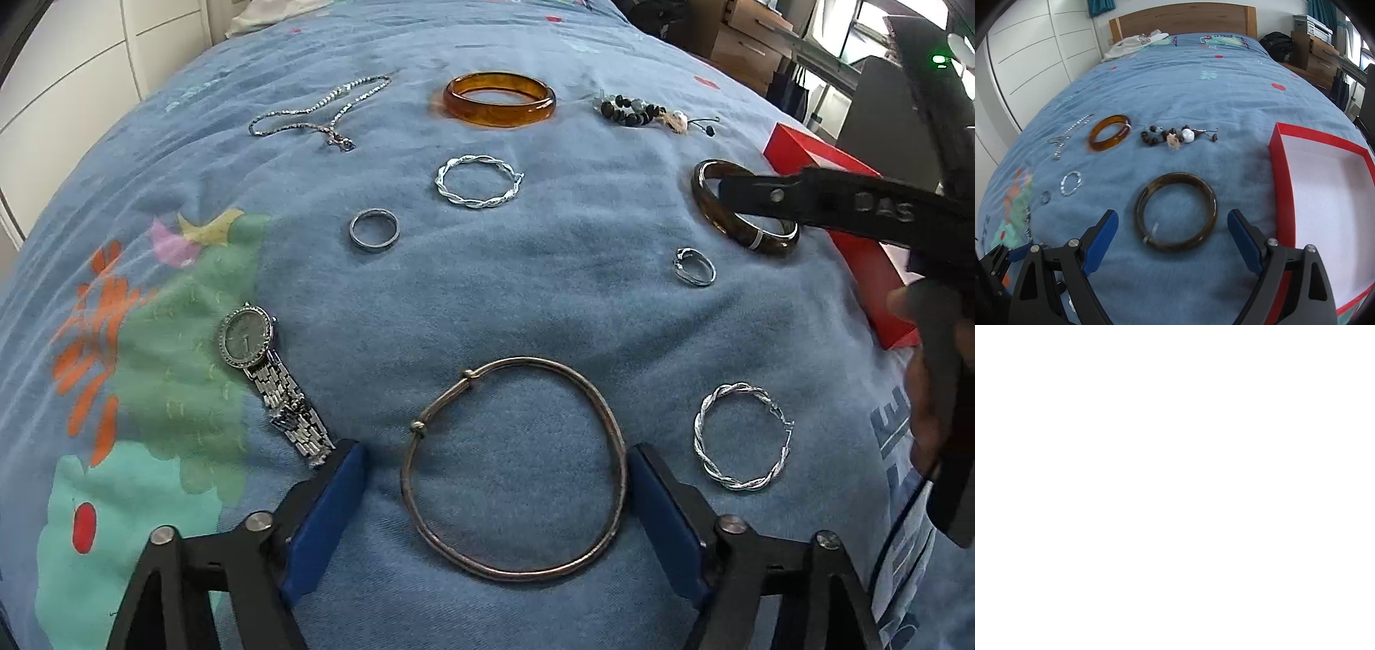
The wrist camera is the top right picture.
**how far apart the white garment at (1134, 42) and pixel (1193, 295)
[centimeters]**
About 147.4 cm.

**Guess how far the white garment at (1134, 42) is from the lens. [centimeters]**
About 93.7 cm.

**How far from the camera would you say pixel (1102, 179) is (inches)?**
About 6.8 in.

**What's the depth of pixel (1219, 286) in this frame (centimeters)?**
About 8.7 cm.

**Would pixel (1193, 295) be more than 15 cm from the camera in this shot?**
No.

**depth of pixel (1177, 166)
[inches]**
About 6.4 in.

